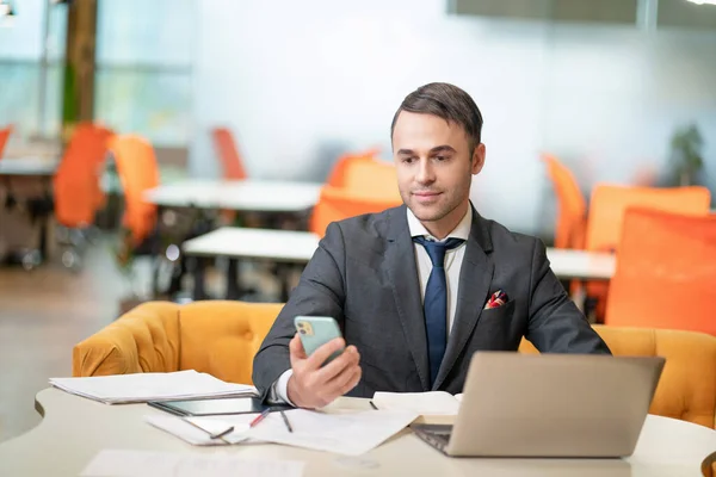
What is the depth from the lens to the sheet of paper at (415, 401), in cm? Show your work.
Edge pixels: (371, 402), (460, 402)
Real size across the line of sight: about 18.1 cm
Size in pixels = 460 - 371 = 89 px
Focal length: about 1120 px
Distance from the camera = focal length * real size / size in pixels = 1120 * 18.1 / 89 = 227.8 cm
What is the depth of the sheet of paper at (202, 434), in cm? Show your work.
Edge pixels: (146, 421), (248, 427)
Real size across the line of sight: about 18.6 cm
Size in pixels = sqrt((248 - 146)^2 + (427 - 421)^2) = 102 px
Distance from the camera = focal length * real size / size in pixels = 1120 * 18.6 / 102 = 204.2 cm
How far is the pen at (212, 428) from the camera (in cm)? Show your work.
Edge pixels: (183, 419), (235, 427)
Real size across the line of sight: about 9.3 cm
Size in pixels = sqrt((235 - 183)^2 + (427 - 419)^2) = 53 px
Distance from the camera = focal length * real size / size in pixels = 1120 * 9.3 / 53 = 196.5 cm
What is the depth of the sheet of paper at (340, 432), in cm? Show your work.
Edge pixels: (247, 431), (397, 433)
Real size across the line of sight: about 27.3 cm
Size in pixels = sqrt((397 - 247)^2 + (433 - 431)^2) = 150 px
Distance from the camera = focal length * real size / size in pixels = 1120 * 27.3 / 150 = 203.8 cm
